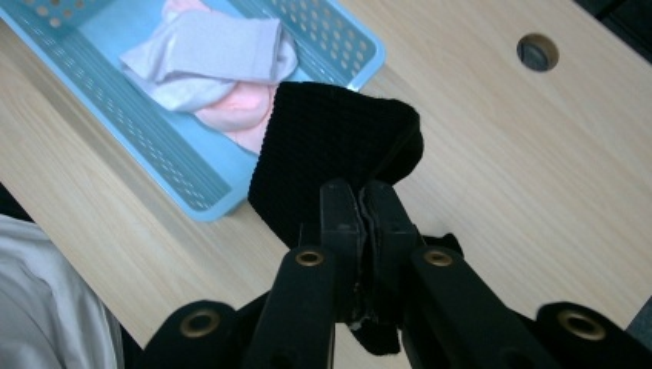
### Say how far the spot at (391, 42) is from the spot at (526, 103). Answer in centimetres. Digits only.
16.5

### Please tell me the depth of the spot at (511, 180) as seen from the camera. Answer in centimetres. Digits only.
35.0

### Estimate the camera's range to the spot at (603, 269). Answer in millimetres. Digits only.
339

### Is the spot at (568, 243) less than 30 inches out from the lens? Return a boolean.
true

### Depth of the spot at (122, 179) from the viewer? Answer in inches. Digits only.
13.1

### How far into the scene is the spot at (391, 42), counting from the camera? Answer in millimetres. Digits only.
373

